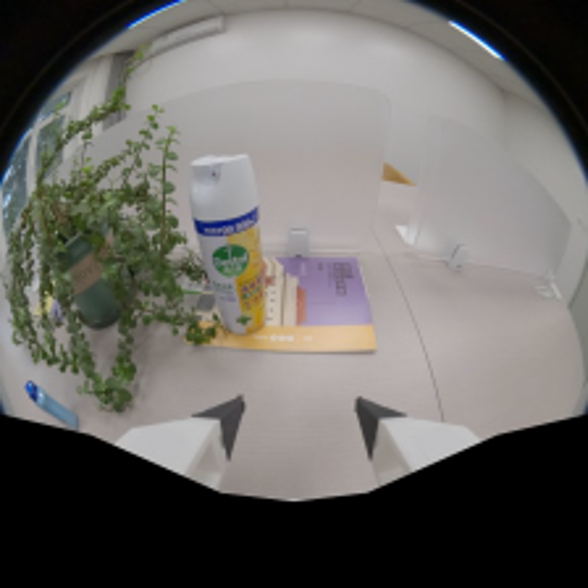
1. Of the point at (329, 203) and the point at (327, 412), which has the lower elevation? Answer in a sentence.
The one that's lower is the point at (327, 412).
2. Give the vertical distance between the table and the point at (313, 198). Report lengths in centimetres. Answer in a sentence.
The point at (313, 198) is 10.8 centimeters above the table.
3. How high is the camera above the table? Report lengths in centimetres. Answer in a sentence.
The camera is 25.1 centimeters above the table.
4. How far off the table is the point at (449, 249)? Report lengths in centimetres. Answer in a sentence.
Relative to the table, the height of the point at (449, 249) is 3.5 centimeters.
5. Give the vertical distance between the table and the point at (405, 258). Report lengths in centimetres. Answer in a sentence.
Measured up from the table, the point at (405, 258) is at 0.0 centimeters.
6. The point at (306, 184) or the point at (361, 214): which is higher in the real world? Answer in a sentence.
The one that's higher is the point at (306, 184).
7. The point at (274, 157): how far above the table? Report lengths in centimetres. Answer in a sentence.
Measured up from the table, the point at (274, 157) is at 17.9 centimeters.
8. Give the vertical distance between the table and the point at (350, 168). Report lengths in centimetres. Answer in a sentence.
The point at (350, 168) is 16.5 centimeters above the table.
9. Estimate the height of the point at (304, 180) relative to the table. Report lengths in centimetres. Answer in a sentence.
Relative to the table, the height of the point at (304, 180) is 14.0 centimeters.
